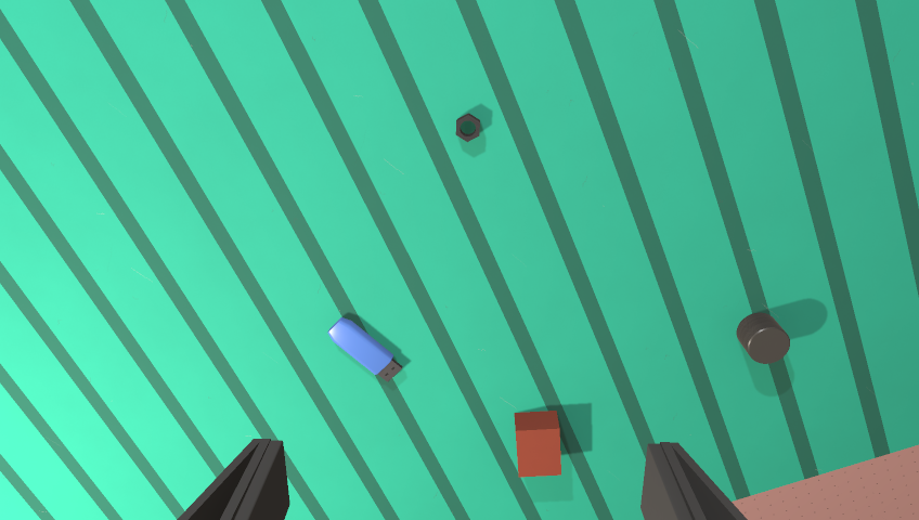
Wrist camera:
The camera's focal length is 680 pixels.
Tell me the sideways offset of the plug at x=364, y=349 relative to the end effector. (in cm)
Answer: 6.5 left
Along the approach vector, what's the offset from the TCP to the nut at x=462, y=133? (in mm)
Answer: 273
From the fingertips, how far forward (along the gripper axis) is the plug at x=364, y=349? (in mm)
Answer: 276
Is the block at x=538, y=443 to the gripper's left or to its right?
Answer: right
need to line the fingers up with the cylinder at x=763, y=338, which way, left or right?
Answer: right
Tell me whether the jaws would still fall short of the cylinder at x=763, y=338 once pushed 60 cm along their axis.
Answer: No.
